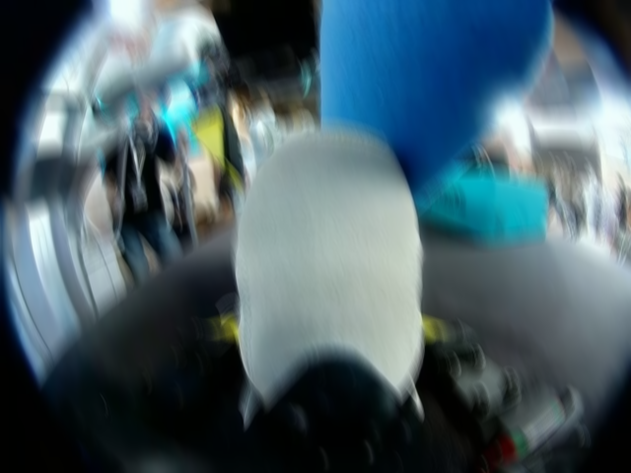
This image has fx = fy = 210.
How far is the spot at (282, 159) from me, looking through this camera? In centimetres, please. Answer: Approx. 6.3 cm.
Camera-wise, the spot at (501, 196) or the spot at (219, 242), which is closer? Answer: The spot at (501, 196).
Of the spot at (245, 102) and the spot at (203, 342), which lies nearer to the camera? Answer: The spot at (203, 342).
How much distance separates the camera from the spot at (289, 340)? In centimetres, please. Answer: Approx. 5.4 cm.
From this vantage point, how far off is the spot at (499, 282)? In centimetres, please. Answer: Approx. 19.0 cm.
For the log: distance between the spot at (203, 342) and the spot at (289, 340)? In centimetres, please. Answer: Approx. 4.5 cm.
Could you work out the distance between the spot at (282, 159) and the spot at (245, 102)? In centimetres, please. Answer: Approx. 670.8 cm.
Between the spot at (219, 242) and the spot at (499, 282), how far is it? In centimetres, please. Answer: Approx. 51.2 cm.
